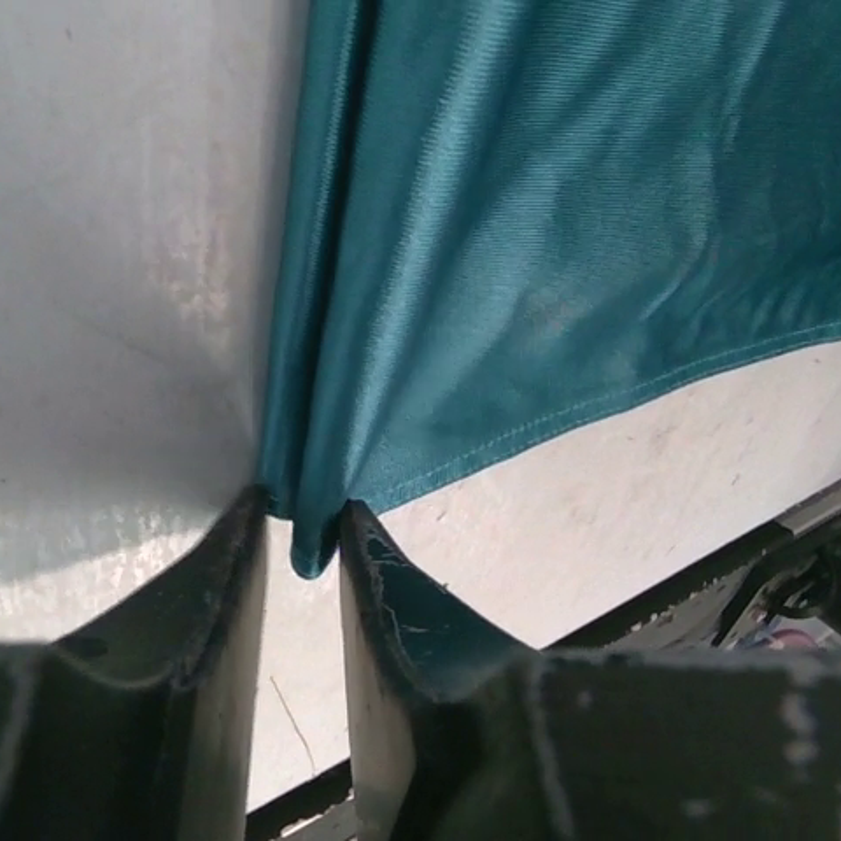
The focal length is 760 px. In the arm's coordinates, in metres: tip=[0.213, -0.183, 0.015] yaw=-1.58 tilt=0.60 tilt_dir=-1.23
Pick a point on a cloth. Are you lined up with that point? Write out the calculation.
Cloth: at (619, 184)
Going straight down, the gripper lands at: (295, 506)
Error right in the image ≈ 0.084 m
Error up in the image ≈ 0.047 m
Image right, in the arm's axes = (cos(yaw), sin(yaw)) = (cos(-1.58), sin(-1.58)) = (-0.009, -1.000)
Image up, in the arm's axes = (-sin(yaw), cos(yaw)) = (1.000, -0.009)
Move = error right × image right + error up × image up = 0.084 × (-0.009, -1.000) + 0.047 × (1.000, -0.009) = (0.046, -0.084) m
New position = tip + move = (0.213, -0.183) + (0.046, -0.084) = (0.259, -0.267) m
Length of the move = √(0.046² + (-0.084)²) = 0.096 m
Lined up (within 0.02 m)? 0.096 ≥ 0.02, so no
